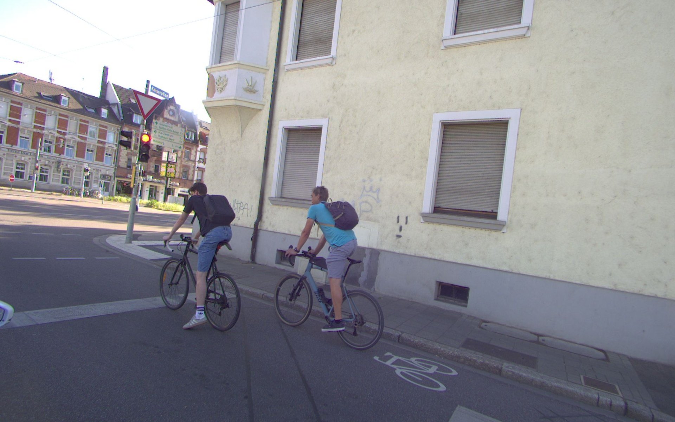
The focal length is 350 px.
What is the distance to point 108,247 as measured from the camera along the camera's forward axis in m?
9.25

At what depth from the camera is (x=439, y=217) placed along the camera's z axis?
6.55m

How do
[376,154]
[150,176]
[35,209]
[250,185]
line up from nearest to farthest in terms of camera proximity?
1. [376,154]
2. [250,185]
3. [35,209]
4. [150,176]

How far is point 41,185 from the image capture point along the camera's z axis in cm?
4671

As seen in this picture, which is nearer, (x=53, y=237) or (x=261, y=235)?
(x=261, y=235)

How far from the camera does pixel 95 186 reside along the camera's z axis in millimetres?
52386

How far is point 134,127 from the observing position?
55.9 metres

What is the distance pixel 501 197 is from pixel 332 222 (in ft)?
11.3

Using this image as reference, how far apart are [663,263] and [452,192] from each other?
3213 mm

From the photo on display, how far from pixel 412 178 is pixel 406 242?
1252 millimetres

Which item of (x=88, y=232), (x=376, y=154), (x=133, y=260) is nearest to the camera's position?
(x=376, y=154)

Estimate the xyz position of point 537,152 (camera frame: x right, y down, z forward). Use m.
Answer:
(3.35, -1.10, 5.88)

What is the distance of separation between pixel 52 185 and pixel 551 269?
60378 millimetres

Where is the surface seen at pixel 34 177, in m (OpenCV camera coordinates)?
(-37.09, -5.09, 42.21)

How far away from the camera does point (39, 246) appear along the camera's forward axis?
26.4ft

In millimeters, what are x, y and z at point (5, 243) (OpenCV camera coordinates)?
(-7417, 501, 7717)

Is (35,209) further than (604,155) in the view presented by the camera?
Yes

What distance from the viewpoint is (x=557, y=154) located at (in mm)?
5736

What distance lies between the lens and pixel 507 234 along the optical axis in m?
6.06

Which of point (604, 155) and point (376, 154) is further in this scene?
point (376, 154)

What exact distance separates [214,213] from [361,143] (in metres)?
4.26

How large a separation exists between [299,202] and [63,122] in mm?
56185

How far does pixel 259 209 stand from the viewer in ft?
29.3
